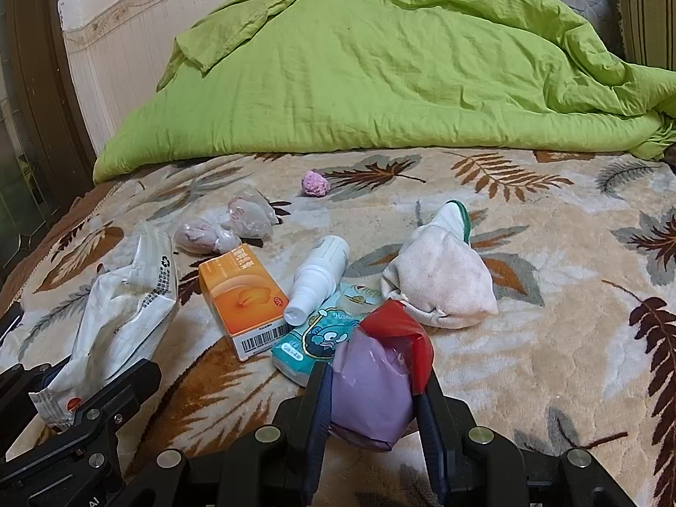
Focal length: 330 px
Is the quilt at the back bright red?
No, the quilt at the back is bright green.

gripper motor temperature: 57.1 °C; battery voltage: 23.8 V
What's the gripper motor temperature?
57.1 °C

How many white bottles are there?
Just one

Along the viewing direction, how far away is the white spray bottle located at <316, 279>? Measure in meters.
0.209 metres

Tell me the distance between the camera and the white sock located at <441, 279>. Measure in meters.
0.183 metres

width of the white spray bottle located at <316, 279>? Measure in meters.
0.029 metres

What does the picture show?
Black robot grippers are over a bed with a leaf-patterned cover, where one holds a purple and red item among a box, a white bottle, packets and other small things.

